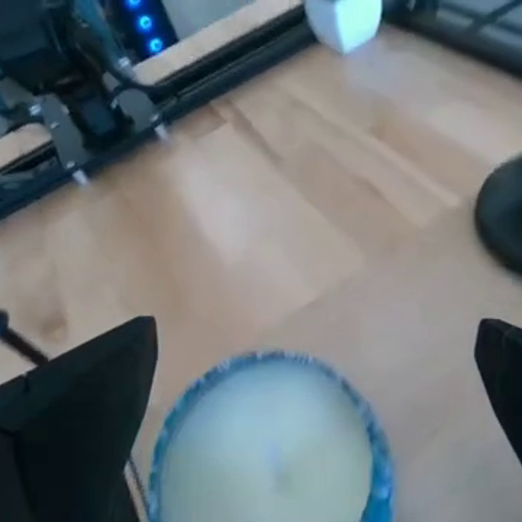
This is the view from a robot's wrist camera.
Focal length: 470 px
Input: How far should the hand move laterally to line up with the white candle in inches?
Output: left 0.5 in
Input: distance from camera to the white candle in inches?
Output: approx. 4.8 in
